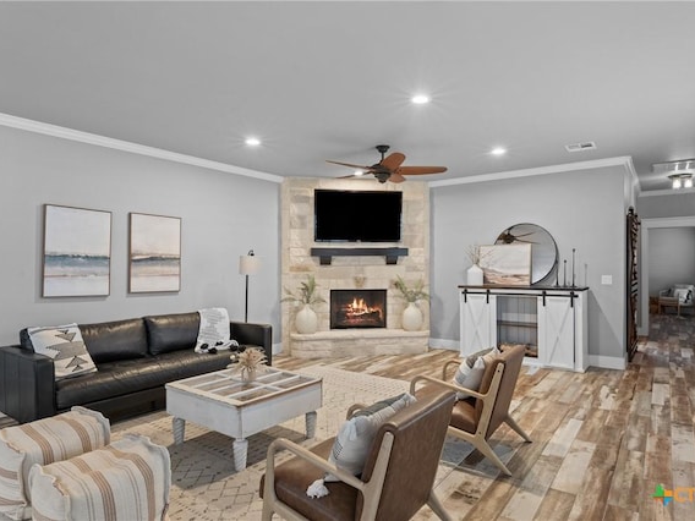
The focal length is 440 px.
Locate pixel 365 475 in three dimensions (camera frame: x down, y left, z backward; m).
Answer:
(0.87, -0.07, -1.76)

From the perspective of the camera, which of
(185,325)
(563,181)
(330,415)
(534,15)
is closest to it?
(534,15)

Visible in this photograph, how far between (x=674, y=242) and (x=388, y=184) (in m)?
9.70

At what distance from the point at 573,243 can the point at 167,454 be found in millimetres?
5702

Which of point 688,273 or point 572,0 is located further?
point 688,273

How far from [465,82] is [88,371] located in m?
3.99

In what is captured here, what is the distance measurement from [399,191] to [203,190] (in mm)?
3015

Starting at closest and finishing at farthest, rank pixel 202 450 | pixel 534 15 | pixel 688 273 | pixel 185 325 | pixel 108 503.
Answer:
pixel 108 503 → pixel 534 15 → pixel 202 450 → pixel 185 325 → pixel 688 273

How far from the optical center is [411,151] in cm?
532

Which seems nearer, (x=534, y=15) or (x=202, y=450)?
(x=534, y=15)

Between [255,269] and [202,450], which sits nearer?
[202,450]

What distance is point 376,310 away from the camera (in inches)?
284

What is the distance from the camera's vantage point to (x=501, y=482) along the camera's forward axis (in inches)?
109

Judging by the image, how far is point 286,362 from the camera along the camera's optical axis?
6.27 meters

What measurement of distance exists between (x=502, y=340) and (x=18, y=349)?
18.6 feet

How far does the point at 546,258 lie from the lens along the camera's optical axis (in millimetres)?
6245

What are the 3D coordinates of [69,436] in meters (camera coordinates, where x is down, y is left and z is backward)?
(1.03, 1.62, -2.62)

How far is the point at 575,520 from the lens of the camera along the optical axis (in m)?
2.36

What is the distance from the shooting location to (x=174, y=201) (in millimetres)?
5623

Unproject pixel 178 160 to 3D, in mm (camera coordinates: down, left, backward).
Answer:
(-1269, 2149, -5641)

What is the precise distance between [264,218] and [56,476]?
16.3 ft

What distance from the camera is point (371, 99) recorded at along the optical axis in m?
3.71

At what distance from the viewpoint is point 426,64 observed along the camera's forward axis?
120 inches
